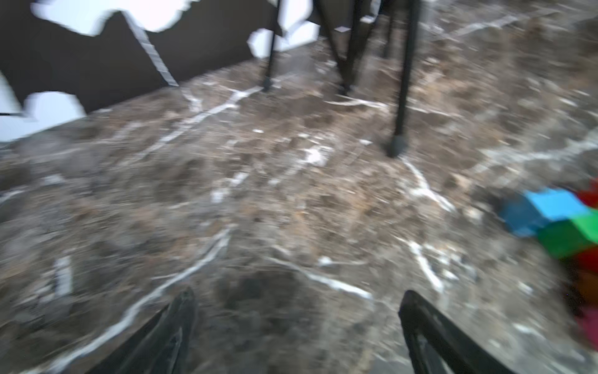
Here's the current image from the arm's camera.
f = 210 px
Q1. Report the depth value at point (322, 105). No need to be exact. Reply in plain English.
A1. In camera coordinates, point (322, 105) has a depth of 0.30 meters.

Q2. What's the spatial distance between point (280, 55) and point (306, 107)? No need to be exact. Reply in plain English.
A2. A straight line from point (280, 55) to point (306, 107) would be 0.15 meters long.

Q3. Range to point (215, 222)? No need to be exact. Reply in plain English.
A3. The range from the camera to point (215, 222) is 0.21 meters.

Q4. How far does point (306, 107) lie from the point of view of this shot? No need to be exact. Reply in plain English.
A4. The scene depth at point (306, 107) is 0.30 meters.

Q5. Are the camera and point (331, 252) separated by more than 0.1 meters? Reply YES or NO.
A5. YES

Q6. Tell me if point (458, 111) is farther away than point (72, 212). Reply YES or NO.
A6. YES

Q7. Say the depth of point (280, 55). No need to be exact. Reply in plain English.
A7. The z-distance from the camera to point (280, 55) is 0.38 meters.

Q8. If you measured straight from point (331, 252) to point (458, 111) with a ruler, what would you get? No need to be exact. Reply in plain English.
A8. A straight line from point (331, 252) to point (458, 111) would be 0.24 meters long.

